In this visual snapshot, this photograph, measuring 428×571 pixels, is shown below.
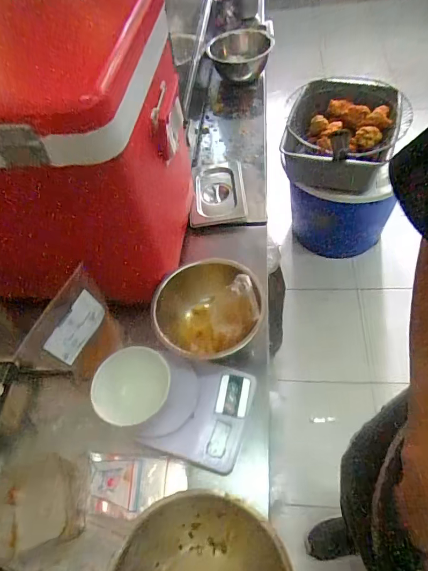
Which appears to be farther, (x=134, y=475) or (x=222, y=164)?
(x=222, y=164)

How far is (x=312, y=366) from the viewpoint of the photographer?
1438 millimetres

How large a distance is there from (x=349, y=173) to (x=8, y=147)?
3.456ft

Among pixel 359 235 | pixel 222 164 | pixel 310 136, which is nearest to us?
pixel 222 164

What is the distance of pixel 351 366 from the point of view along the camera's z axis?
55.77 inches

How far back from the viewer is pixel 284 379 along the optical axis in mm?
1409

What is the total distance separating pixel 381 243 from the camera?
62.62 inches

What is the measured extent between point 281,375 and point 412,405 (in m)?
1.04

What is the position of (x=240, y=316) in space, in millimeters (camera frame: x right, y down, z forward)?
(40, 47, 598)

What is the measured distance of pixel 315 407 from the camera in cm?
133.1

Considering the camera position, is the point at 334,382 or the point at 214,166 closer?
the point at 214,166

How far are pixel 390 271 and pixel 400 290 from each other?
0.08m

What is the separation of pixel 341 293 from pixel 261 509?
0.84m

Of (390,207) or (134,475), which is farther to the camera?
(390,207)

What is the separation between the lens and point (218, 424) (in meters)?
0.55

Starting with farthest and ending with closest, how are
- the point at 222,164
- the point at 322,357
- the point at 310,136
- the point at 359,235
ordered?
the point at 359,235, the point at 322,357, the point at 310,136, the point at 222,164

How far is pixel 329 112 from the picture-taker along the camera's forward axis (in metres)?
1.35

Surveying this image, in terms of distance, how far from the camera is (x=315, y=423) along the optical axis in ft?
4.29

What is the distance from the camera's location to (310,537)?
3.772 ft

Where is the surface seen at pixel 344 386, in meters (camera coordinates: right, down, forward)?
(0.454, 0.351, 1.374)

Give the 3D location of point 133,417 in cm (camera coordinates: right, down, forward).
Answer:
(-10.8, 17.6, 52.7)

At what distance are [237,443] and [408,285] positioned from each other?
48.71 inches

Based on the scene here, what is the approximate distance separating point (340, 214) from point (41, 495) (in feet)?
4.53
